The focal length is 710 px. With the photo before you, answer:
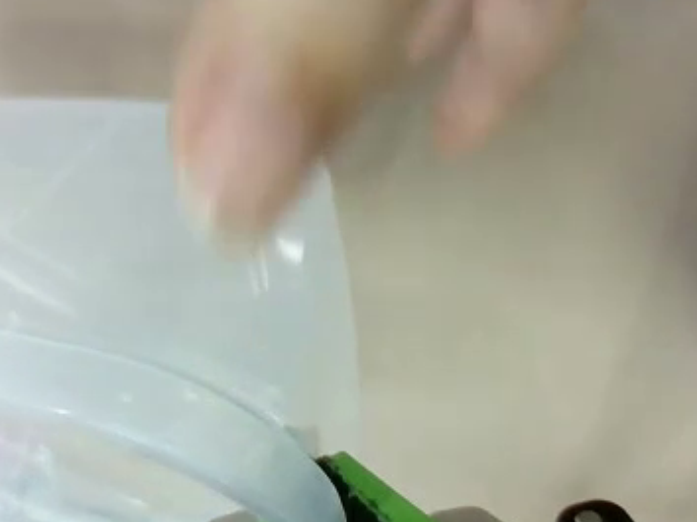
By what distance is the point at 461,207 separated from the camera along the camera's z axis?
30.7 centimetres

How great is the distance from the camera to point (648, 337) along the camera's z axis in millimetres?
332

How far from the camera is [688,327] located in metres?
0.325

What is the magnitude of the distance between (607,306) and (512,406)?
0.267 ft

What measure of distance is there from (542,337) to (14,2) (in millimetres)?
292

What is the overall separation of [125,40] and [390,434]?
0.831 feet

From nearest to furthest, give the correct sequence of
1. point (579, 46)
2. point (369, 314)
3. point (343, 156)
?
point (579, 46)
point (343, 156)
point (369, 314)

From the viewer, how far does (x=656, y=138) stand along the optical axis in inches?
10.77

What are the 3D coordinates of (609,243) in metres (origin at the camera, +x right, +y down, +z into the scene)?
(0.117, -0.009, 0.306)

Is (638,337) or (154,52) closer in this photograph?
(154,52)

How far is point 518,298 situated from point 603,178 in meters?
0.073

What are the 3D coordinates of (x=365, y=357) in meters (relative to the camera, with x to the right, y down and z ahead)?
(0.009, 0.049, 0.366)

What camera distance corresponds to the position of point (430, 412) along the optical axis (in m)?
0.385

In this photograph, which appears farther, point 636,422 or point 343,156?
point 636,422

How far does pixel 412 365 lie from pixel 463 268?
0.067 metres

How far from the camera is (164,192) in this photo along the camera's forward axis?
0.289 m

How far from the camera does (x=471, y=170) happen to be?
29.6cm

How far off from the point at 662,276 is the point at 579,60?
0.369 ft

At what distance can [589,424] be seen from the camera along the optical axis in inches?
14.64

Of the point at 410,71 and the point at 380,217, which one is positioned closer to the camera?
the point at 410,71

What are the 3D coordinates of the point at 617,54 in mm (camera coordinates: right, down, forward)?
(104, -80, 256)

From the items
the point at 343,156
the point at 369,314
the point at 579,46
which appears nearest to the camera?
the point at 579,46

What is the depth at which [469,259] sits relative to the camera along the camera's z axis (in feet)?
1.056
